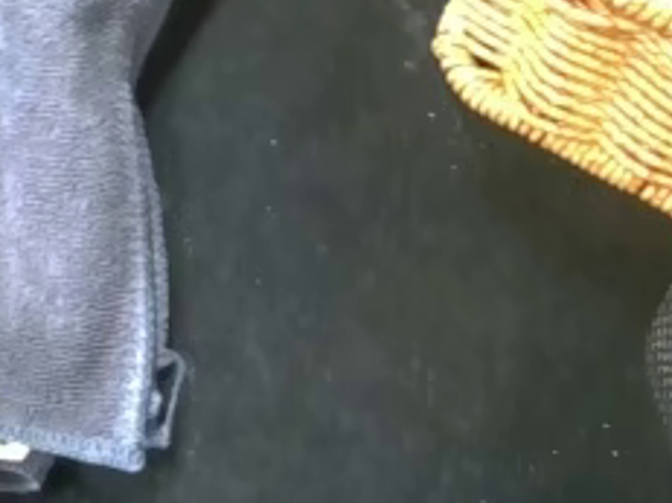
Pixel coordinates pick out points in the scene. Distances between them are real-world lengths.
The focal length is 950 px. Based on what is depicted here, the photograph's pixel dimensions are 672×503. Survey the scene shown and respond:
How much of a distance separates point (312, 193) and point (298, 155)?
1.2cm

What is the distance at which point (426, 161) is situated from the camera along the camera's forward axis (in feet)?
0.85

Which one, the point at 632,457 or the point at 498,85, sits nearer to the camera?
the point at 632,457

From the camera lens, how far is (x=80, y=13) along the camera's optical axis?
0.25 meters

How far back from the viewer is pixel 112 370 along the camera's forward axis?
0.22 metres

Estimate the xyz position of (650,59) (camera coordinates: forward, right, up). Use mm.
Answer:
(209, 64, 39)

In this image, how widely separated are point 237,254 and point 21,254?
5.6 centimetres

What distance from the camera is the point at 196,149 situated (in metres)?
0.26

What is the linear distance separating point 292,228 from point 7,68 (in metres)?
0.09

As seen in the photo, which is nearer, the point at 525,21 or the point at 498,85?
the point at 525,21

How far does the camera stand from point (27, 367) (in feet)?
0.71

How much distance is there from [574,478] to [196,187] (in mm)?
123

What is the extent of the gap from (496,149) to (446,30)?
3.6 cm

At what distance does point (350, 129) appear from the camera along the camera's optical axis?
0.864ft

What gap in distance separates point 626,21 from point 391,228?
7.6 centimetres

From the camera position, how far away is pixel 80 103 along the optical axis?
24.2 cm

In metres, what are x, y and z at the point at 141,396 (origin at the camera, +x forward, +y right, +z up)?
(0.225, -0.048, -0.035)

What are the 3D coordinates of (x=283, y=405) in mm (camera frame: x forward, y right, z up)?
(234, -13, -39)

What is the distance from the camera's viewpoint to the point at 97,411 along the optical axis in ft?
0.72

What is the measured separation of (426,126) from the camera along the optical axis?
0.861ft
